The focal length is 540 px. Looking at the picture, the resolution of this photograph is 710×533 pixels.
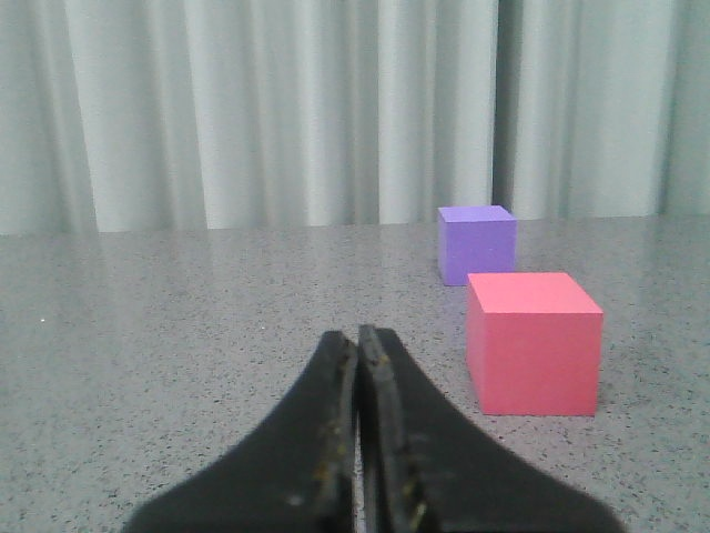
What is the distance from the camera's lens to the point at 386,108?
68.2 centimetres

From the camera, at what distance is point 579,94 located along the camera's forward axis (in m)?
0.707

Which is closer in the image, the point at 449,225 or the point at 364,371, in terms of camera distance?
the point at 364,371

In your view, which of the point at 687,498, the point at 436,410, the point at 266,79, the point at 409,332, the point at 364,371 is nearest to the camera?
the point at 436,410

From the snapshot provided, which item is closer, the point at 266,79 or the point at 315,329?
the point at 315,329

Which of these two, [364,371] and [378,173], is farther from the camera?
[378,173]

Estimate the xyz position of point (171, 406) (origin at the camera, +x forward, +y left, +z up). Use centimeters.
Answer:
(31.7, 10.7, -9.6)

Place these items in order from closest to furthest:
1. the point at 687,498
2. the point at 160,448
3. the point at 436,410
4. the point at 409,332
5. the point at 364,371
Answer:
1. the point at 436,410
2. the point at 364,371
3. the point at 687,498
4. the point at 160,448
5. the point at 409,332

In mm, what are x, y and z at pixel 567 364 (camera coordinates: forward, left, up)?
(287, -111, -64)

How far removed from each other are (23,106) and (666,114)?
0.808 metres

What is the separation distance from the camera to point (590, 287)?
477 millimetres

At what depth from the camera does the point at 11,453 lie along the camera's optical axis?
281 mm

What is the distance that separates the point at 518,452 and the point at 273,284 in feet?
0.968

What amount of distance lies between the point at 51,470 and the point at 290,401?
0.243 metres

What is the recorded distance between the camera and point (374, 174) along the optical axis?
72.9 centimetres

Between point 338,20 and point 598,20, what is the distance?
12.56 inches

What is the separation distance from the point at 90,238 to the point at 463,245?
0.490m

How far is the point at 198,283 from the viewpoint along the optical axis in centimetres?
52.0

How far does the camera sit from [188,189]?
0.740m

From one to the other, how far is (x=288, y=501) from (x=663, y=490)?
245mm

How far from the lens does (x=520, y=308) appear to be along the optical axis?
28.6 cm

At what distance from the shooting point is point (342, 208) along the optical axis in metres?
0.737

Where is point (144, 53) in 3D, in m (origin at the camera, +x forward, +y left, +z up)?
(0.693, 0.267, 0.237)
